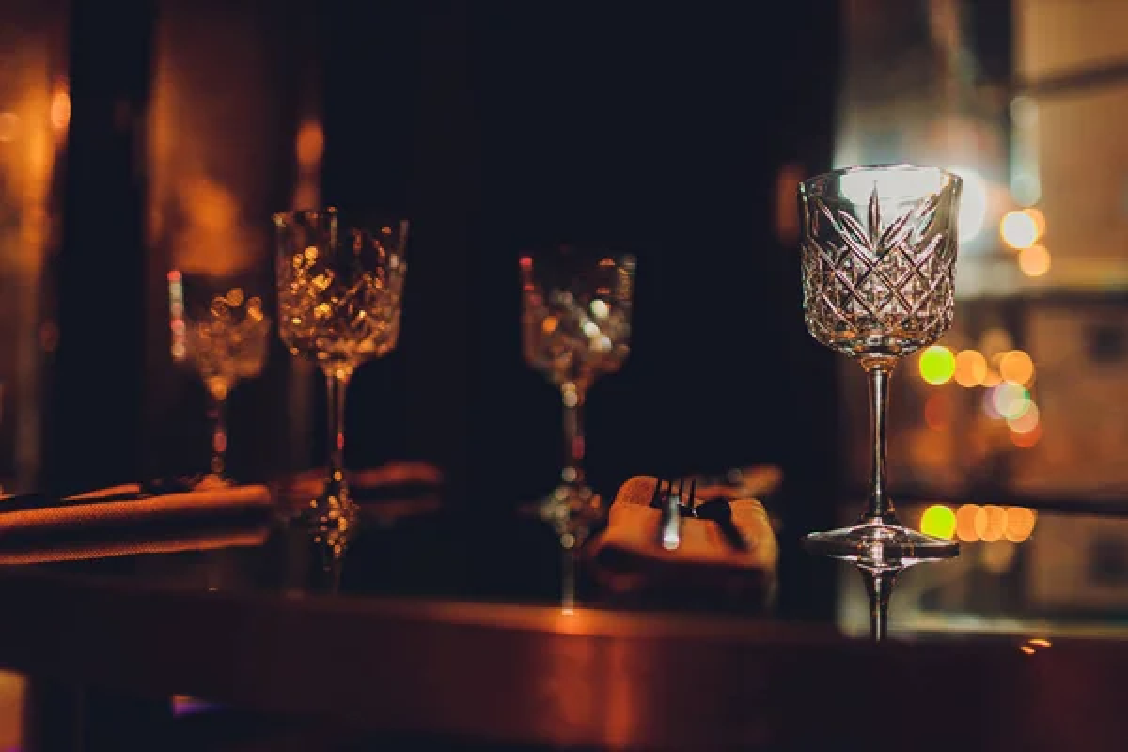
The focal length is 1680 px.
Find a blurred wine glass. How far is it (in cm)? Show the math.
Pixel: (339, 316)
Edges: (335, 527), (339, 215)
Size in the image = √((339 − 335)² + (527 − 215)²) = 312 px
True size ≈ 18.7 cm
Depth = focal length × true size ÷ size in the image = 1680 × 18.7 ÷ 312 = 100.7 cm
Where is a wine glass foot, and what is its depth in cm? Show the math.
Pixel: (880, 546)
Edges: (803, 542), (957, 549)
Size in the image = √((957 − 803)² + (549 − 542)²) = 154 px
True size ≈ 7.8 cm
Depth = focal length × true size ÷ size in the image = 1680 × 7.8 ÷ 154 = 85.1 cm
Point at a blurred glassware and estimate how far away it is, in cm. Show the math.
Pixel: (219, 341)
Edges: (215, 275), (224, 482)
Size in the image = √((224 − 215)² + (482 − 275)²) = 207 px
True size ≈ 15.2 cm
Depth = focal length × true size ÷ size in the image = 1680 × 15.2 ÷ 207 = 123.4 cm
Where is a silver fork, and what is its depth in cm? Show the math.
Pixel: (672, 510)
Edges: (668, 549), (681, 478)
Size in the image = √((681 − 668)² + (549 − 478)²) = 72 px
True size ≈ 3.5 cm
Depth = focal length × true size ÷ size in the image = 1680 × 3.5 ÷ 72 = 81.7 cm
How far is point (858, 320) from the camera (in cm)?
89.4
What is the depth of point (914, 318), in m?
0.89
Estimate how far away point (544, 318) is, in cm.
118.0
